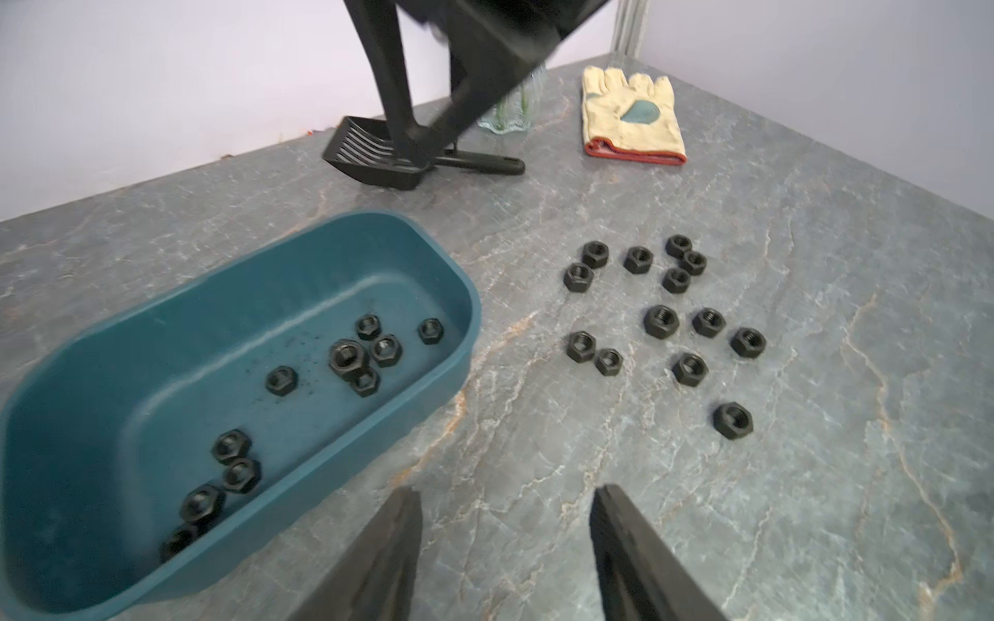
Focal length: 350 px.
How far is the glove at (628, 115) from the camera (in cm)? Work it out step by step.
Real span: about 13.6 cm
Opposite edges: (582, 113), (675, 118)
Apparent span = sqrt((675 - 582)^2 + (118 - 113)^2) = 93 px
Distance from the camera = focal length * real span / apparent span = 350 * 13.6 / 93 = 51.2 cm
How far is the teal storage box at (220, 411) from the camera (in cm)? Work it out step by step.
Real span: about 16.4 cm
Opposite edges: (166, 294), (277, 532)
Apparent span = sqrt((277 - 166)^2 + (532 - 294)^2) = 263 px
Distance from the camera = focal length * real span / apparent span = 350 * 16.4 / 263 = 21.8 cm
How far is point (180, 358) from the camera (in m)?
0.252
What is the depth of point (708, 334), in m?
0.289
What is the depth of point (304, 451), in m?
0.234
